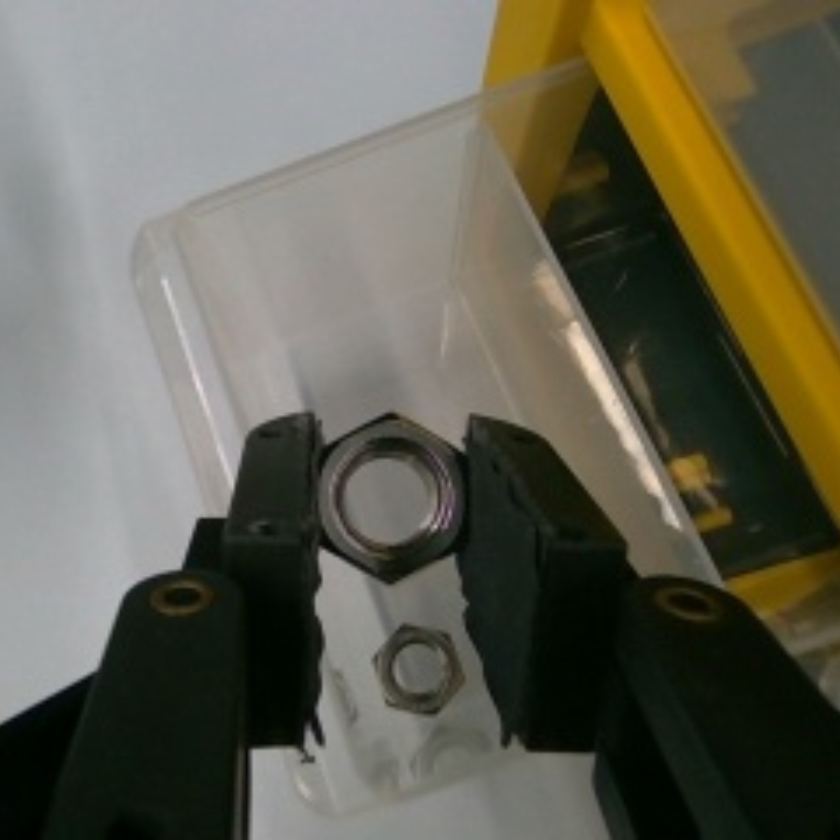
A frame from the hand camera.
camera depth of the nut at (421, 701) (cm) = 18.3
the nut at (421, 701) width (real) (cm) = 2.1
